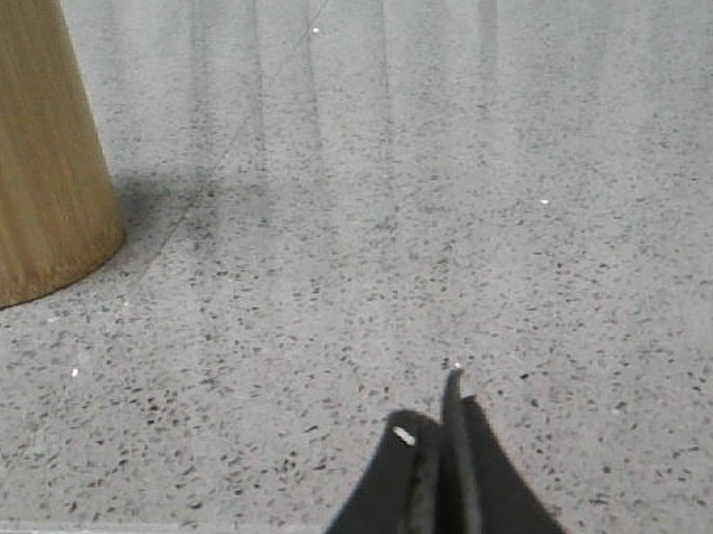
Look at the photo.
How much approach distance remains between the fingertips and the bamboo cylinder? Tell me briefly.
14.4 cm from the fingertips.
The bamboo cylinder sits on which side of the fingers, left or right? Tell me briefly.
left
